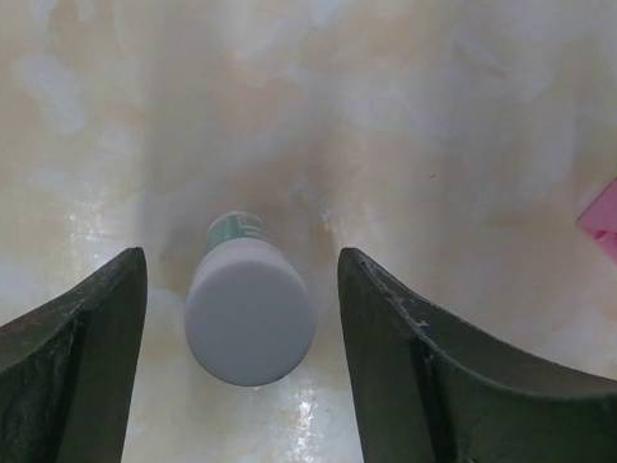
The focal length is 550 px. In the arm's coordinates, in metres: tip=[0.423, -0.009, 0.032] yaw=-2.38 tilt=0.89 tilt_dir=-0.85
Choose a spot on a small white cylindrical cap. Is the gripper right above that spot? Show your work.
Small white cylindrical cap: at (251, 312)
Spot straight below the gripper: (242, 261)
Offset right in the picture ≈ -0.001 m
Offset up in the picture ≈ 0.001 m
Picture right, in the arm's axes = (cos(yaw), sin(yaw)) = (cos(-2.38), sin(-2.38)) = (-0.724, -0.690)
Picture up, in the arm's axes = (-sin(yaw), cos(yaw)) = (0.690, -0.724)
Move = offset right × picture right + offset up × picture up = -0.001 × (-0.724, -0.690) + 0.001 × (0.690, -0.724) = (0.001, 0.000) m
Goal = tip + move = (0.423, -0.009) + (0.001, 0.000) = (0.424, -0.009) m
Distance to move = √(0.001² + 0.000²) = 0.001 m
Lined up (within 0.02 m)? 0.001 < 0.02, so yes
